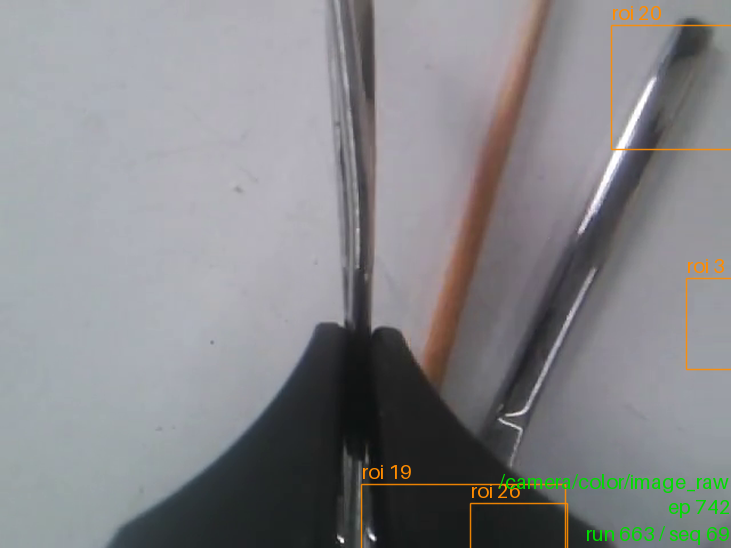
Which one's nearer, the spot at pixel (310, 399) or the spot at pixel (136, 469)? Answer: spot at pixel (310, 399)
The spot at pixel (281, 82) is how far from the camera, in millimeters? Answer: 139
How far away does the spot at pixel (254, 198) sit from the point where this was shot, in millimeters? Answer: 143
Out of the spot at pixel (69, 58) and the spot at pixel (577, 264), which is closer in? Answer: spot at pixel (69, 58)
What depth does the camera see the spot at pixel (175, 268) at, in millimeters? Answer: 143
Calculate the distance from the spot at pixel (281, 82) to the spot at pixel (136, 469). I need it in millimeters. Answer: 106
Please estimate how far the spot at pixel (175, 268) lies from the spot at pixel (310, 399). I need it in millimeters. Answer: 71
